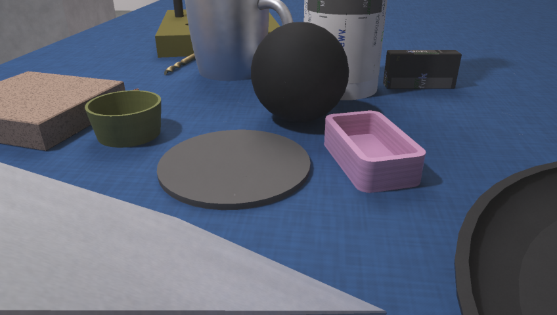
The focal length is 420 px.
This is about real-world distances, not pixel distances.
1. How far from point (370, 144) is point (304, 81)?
6.1 centimeters.
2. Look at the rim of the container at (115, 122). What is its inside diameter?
4.7 centimeters.
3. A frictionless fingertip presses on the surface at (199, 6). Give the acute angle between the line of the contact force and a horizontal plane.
2 deg.
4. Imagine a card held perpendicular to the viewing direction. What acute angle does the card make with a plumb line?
28 deg.
